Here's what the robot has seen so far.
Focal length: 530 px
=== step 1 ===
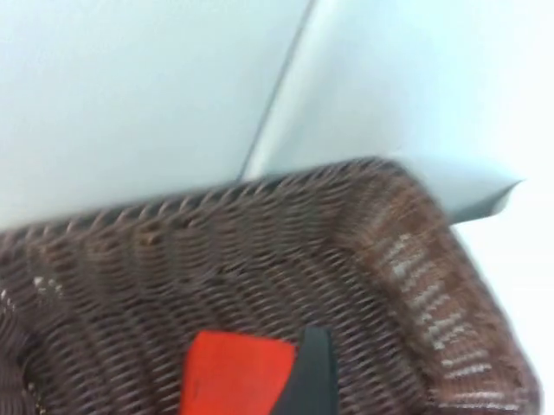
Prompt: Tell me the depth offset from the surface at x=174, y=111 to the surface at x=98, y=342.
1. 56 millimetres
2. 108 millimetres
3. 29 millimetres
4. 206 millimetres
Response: 1

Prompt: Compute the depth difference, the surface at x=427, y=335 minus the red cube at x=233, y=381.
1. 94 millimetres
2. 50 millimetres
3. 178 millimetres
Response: 1

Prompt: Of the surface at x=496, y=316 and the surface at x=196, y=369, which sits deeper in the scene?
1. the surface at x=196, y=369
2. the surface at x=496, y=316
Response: 2

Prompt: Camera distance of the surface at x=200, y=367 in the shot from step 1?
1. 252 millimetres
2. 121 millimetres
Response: 1

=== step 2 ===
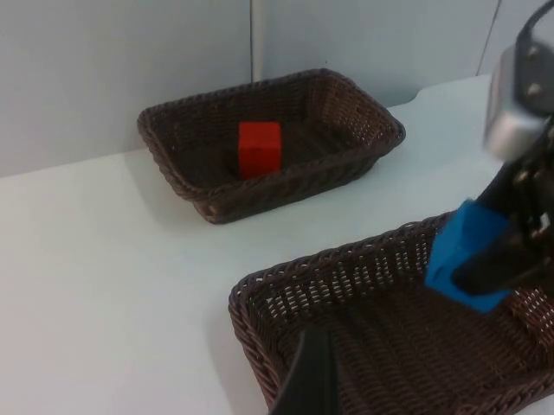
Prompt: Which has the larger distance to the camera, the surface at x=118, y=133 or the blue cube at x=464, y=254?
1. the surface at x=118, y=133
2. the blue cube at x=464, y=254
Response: 1

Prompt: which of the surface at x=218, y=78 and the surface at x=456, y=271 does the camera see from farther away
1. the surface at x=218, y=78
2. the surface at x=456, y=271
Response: 1

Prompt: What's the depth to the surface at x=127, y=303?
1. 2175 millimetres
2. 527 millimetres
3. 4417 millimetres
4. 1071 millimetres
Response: 2

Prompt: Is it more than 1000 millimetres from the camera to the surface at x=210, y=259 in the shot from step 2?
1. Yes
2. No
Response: 2

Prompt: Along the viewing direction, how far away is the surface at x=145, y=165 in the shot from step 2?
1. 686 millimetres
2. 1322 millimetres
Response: 1

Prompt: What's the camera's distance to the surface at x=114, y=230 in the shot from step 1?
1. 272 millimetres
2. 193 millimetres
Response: 1

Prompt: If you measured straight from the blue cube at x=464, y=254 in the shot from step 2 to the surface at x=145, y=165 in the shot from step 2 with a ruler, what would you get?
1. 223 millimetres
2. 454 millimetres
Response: 2

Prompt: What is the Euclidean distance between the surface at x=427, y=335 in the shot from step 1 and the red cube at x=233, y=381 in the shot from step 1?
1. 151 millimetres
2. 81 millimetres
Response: 1

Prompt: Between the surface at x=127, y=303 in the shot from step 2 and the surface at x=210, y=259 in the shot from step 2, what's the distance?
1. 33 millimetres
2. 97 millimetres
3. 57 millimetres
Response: 2

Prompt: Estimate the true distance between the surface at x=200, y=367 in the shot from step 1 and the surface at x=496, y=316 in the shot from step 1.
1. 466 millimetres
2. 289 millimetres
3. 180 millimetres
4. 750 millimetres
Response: 3

